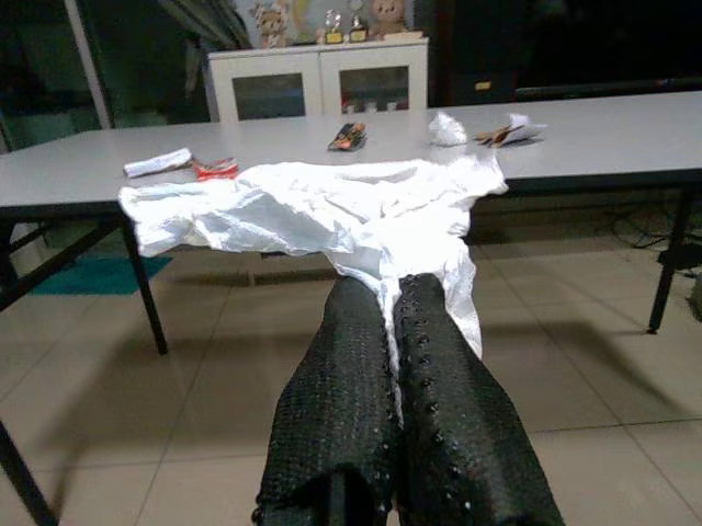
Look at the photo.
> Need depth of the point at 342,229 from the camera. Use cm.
It's about 10.7 centimeters away.
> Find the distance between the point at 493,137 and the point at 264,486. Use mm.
Estimated: 760 millimeters.
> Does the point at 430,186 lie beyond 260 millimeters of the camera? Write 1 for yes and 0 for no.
0
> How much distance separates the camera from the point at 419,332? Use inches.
Estimated at 2.8 inches.
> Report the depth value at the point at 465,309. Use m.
0.115 meters, roughly.
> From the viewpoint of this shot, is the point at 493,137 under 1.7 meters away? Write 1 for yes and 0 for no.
1
